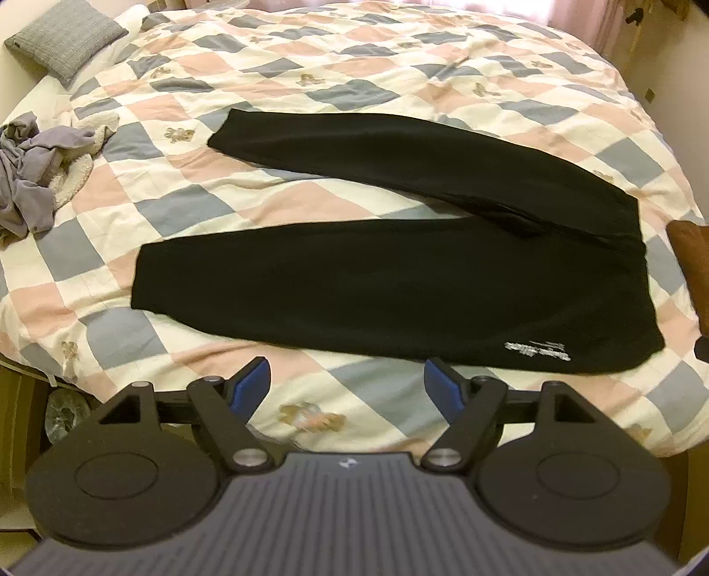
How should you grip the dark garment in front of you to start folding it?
Pinch the fabric gently at one edge.
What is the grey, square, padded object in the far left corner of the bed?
It is a grey pillow or cushion.
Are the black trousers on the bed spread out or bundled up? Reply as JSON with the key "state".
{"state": "spread out"}
Which of the two, the checked quilt @ (310, 80) or the black trousers @ (399, 283), is further from the camera?
The checked quilt
What's the z-distance of the spot at (602, 133) from the camera, in millimeters? Roughly is fine. Spell it out.
Five hundred forty-one millimetres
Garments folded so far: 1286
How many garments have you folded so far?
1286 garments
